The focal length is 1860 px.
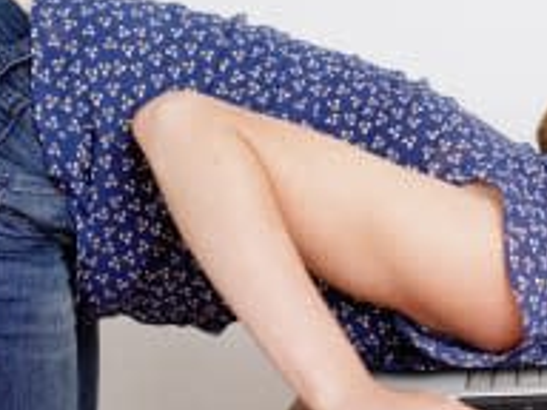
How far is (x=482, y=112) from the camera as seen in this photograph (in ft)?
7.48

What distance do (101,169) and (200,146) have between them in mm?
114

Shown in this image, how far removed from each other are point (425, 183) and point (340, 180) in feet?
0.23

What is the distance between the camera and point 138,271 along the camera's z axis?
1.52 meters

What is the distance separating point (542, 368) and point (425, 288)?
15cm

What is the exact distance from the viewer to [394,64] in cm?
230

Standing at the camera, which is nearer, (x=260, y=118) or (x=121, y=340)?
(x=260, y=118)

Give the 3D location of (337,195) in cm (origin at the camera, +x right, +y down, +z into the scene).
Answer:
(5, -1, 142)

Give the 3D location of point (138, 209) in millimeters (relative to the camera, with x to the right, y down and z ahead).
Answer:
(-106, 4, 1492)

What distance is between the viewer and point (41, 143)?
4.85ft

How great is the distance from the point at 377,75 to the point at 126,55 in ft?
0.68

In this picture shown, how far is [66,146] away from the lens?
1477mm

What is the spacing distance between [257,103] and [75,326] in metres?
0.24

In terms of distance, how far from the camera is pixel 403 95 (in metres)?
1.53

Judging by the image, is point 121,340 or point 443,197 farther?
point 121,340

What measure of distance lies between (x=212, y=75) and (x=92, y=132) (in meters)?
0.11

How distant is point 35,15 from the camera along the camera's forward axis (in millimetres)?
1508

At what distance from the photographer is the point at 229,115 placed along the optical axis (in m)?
1.42

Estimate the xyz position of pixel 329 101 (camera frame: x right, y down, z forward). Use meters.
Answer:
(0.05, -0.09, 1.53)

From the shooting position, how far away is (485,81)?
2270 mm
